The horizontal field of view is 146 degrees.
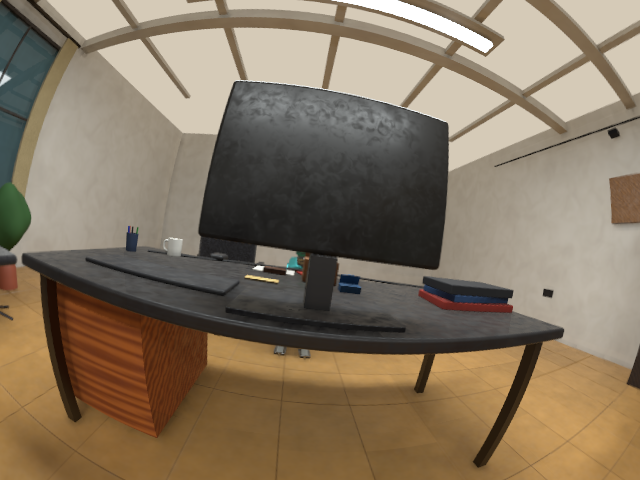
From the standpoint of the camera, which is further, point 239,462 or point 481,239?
point 481,239

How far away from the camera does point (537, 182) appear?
3.08 m

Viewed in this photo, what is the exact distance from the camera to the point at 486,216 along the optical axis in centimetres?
449.7

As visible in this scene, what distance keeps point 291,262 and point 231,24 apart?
107.93 inches

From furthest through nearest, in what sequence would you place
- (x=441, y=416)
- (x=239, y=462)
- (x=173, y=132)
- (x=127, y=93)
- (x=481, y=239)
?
(x=173, y=132) → (x=481, y=239) → (x=127, y=93) → (x=441, y=416) → (x=239, y=462)

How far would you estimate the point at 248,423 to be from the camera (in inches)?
37.94

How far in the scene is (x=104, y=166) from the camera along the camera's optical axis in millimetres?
3201

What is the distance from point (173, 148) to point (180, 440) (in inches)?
268.02

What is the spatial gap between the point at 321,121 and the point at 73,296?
1.08 metres

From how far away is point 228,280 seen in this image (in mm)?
810

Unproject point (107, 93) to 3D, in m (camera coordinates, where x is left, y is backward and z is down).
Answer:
(3.669, -2.669, -2.529)

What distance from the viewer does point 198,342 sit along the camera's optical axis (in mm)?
1181

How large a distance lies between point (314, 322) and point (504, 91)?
142.89 inches

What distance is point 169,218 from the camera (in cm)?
589.9

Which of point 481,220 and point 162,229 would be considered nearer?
point 481,220

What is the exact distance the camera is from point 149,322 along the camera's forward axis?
682 mm

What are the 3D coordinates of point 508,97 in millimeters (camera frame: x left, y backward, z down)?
(-2536, -2302, -1917)

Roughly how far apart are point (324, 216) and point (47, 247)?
4.28 m

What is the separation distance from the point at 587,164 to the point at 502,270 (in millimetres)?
2514

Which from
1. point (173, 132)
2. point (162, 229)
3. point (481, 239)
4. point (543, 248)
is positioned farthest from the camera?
point (162, 229)

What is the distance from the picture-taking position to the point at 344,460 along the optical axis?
794mm

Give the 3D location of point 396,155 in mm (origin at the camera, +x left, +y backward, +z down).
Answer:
(-224, -682, -248)
